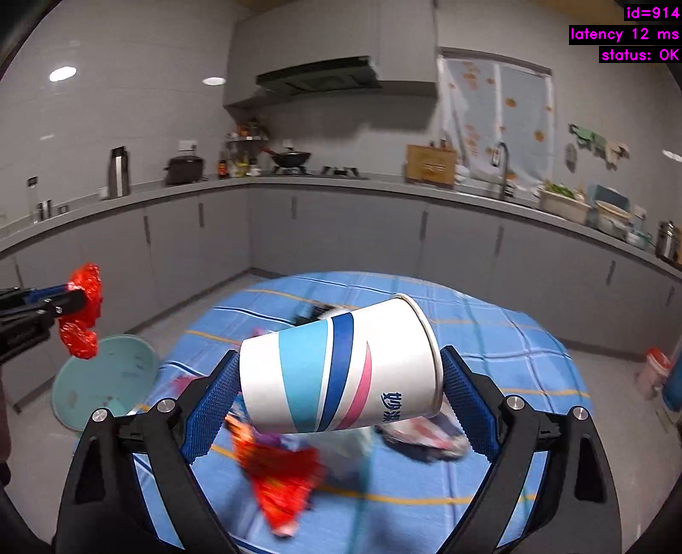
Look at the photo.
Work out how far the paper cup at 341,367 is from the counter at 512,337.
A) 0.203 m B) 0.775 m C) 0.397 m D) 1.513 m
C
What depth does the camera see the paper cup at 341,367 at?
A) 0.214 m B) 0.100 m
B
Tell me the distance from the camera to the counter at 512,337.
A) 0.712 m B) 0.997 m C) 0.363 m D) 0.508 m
C
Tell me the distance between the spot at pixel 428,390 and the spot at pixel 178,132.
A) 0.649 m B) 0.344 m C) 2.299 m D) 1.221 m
C
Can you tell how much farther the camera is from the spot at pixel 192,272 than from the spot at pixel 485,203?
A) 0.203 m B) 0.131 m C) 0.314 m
C
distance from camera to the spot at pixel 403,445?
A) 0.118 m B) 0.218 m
B
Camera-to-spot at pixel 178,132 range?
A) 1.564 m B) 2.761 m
A
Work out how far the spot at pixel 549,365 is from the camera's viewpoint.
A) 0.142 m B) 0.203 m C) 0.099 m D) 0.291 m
D
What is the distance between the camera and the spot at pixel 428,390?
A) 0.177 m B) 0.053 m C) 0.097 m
C
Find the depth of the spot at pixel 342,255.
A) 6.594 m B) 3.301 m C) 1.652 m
C
